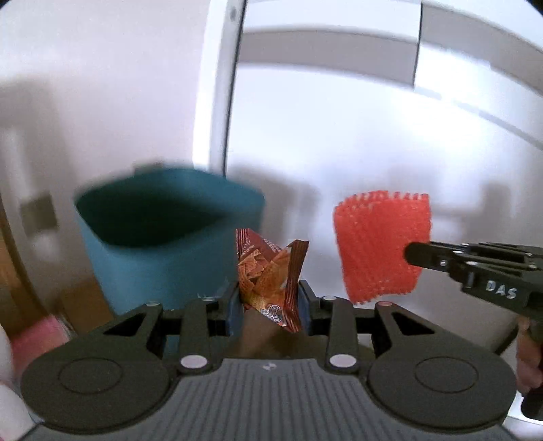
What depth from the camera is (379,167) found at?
16.88 inches

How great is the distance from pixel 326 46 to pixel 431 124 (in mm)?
242

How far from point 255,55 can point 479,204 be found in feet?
1.811

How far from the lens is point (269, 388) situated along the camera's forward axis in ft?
0.168

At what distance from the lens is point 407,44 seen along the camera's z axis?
1.016 ft

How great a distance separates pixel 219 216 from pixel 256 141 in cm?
26.0

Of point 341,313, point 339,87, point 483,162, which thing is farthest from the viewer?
point 339,87

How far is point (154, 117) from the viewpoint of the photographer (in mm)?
481

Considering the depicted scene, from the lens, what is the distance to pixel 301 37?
404 mm

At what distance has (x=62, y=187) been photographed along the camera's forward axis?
0.369m

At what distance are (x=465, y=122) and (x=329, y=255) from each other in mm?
399

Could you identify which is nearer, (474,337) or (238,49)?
(474,337)

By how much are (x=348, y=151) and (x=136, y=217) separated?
0.399m

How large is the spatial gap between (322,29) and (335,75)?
0.348 feet

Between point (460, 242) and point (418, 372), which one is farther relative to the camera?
point (460, 242)

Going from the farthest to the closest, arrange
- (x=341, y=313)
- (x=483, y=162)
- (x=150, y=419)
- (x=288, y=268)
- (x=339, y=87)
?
(x=339, y=87) > (x=483, y=162) > (x=288, y=268) > (x=341, y=313) > (x=150, y=419)

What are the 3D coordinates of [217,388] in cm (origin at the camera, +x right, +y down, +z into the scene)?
(-1.2, 3.9, 5.0)

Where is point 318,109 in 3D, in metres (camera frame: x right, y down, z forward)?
(0.096, -0.229, 0.454)

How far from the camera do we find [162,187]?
395 millimetres

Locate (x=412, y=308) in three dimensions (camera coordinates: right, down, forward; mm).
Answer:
(305, 177, 458)

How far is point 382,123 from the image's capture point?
1.299ft

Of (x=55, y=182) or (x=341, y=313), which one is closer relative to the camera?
(x=341, y=313)

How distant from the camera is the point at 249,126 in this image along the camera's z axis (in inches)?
21.99
